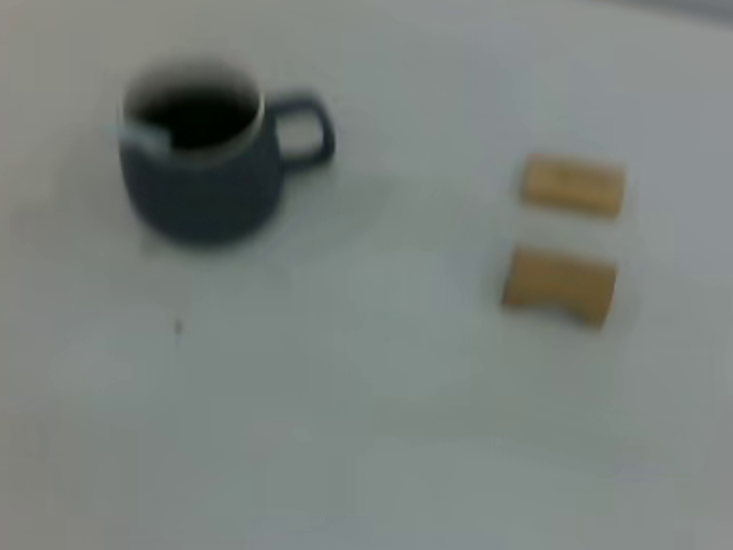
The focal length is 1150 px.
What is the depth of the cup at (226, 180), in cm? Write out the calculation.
Real size ≈ 10.0 cm
Endpoints: (226, 67), (226, 242)
Size in the image = 242 - 67 = 175 px
Distance from the camera = focal length · real size / size in the image = 1150 · 10.0 / 175 = 65.7 cm
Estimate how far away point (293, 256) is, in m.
0.688
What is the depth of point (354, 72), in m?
0.761
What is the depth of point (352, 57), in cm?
76.8
